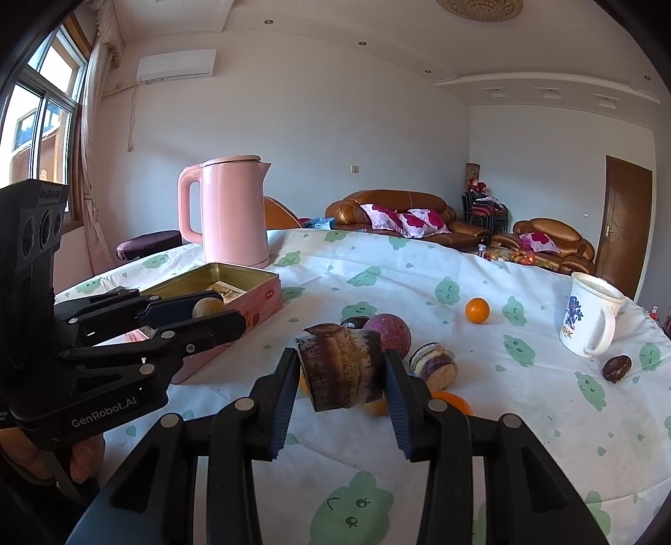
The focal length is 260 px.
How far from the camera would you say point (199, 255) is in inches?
21.72

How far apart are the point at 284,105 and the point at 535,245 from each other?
11.110ft

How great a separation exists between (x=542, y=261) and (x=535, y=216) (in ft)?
6.90

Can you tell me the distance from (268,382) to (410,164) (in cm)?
381.3

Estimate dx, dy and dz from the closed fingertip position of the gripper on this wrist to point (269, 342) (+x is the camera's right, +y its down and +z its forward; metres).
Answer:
(-0.078, 0.023, 0.149)

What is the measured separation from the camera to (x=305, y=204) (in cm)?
273.6

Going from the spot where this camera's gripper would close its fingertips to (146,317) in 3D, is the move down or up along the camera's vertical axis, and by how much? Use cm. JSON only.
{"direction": "up", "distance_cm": 1.8}

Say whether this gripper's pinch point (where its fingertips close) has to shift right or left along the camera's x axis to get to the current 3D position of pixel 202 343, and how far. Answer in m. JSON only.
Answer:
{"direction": "left", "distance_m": 0.071}

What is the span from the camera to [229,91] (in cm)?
184.0

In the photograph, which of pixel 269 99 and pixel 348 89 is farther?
pixel 348 89

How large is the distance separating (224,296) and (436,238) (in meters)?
2.71

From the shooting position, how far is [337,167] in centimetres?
277.4

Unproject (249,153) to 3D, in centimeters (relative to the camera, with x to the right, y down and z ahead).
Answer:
(-89.5, -136.2, 222.9)

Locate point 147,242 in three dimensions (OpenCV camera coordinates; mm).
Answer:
(-1499, -364, 1595)

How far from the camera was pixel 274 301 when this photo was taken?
0.34 m

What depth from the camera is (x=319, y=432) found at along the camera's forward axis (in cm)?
17.1

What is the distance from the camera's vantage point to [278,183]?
2499 millimetres

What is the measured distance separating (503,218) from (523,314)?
406.9cm

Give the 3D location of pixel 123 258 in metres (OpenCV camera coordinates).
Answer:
(-1.675, -0.236, 1.471)

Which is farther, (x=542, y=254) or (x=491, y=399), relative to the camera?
(x=542, y=254)

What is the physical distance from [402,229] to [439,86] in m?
2.87

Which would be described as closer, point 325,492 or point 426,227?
point 325,492

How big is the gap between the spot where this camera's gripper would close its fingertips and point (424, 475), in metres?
0.10

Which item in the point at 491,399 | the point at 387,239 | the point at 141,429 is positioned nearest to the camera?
the point at 141,429

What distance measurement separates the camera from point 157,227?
1986 millimetres

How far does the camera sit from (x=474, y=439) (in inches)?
2.45

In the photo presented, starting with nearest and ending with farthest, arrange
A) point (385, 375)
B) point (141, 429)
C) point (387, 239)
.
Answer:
point (385, 375)
point (141, 429)
point (387, 239)
